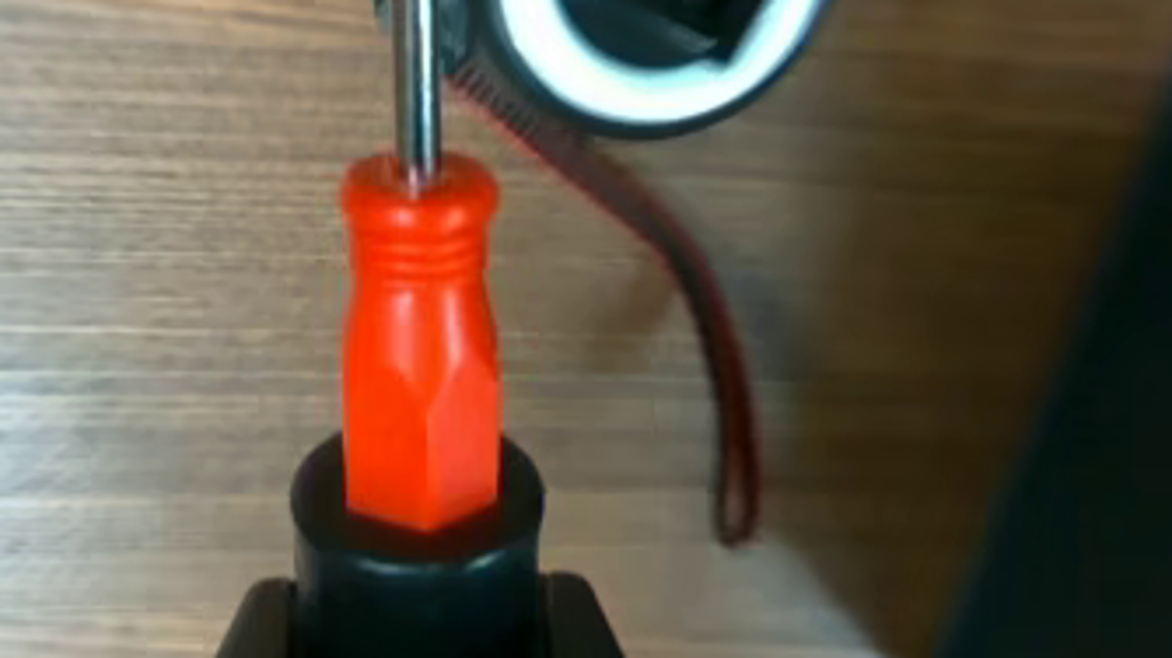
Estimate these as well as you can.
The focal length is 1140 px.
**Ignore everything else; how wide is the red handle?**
10 mm

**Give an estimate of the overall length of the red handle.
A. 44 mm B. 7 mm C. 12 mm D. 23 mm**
D

